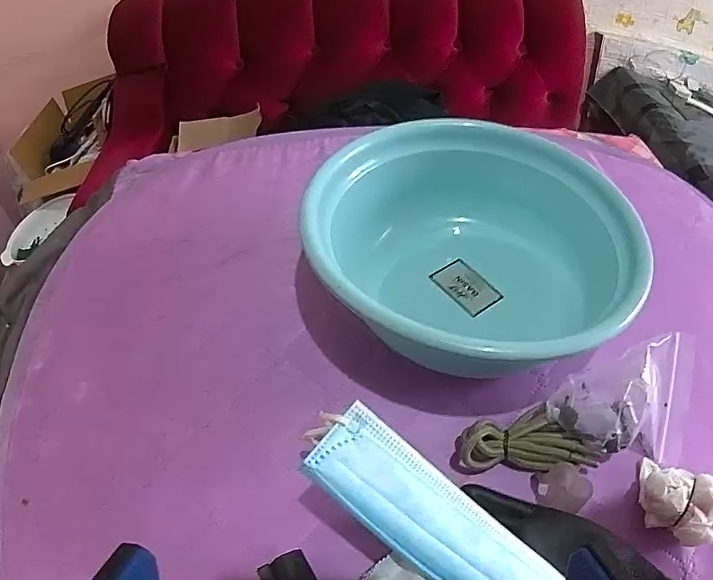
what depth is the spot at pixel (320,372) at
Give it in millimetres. about 381 millimetres
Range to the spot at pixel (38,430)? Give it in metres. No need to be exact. about 0.35 metres
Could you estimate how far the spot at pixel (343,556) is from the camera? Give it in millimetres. about 286 millimetres
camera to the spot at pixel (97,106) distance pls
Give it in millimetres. about 1138 millimetres
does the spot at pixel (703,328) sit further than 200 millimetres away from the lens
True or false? true
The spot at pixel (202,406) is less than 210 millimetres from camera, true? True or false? false
